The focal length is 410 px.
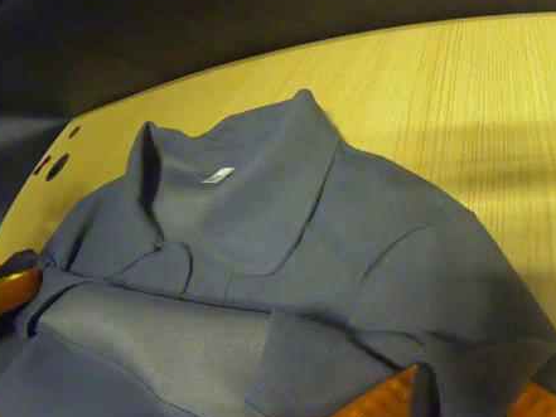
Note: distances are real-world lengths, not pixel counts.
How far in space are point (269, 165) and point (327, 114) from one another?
0.215 feet

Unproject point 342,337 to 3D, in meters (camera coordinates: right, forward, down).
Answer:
(0.023, 0.160, 0.060)

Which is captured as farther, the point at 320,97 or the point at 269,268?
the point at 320,97

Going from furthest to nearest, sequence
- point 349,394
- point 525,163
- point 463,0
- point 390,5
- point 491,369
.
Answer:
point 390,5 → point 463,0 → point 525,163 → point 349,394 → point 491,369

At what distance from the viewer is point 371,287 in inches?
6.85

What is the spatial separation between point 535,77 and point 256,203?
195 mm

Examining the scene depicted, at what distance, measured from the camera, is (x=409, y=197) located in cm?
19.0

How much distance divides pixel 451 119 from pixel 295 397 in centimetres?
18.8

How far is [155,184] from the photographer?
0.321 m

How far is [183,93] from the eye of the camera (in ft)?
1.407

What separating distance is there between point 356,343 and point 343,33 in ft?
1.020

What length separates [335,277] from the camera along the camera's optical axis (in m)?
0.190

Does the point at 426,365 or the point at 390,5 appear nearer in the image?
the point at 426,365

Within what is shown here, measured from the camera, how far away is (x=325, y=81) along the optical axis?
1.001ft

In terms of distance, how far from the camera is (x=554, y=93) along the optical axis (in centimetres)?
18.6

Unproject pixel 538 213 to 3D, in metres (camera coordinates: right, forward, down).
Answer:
(0.115, 0.152, 0.003)

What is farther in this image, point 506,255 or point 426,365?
point 506,255

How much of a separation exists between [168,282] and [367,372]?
156mm

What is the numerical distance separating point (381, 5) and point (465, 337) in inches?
11.81

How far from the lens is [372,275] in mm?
177

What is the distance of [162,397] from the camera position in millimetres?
188

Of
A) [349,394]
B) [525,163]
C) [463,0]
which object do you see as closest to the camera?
[349,394]

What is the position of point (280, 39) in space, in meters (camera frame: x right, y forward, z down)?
(-0.011, 0.375, -0.187)
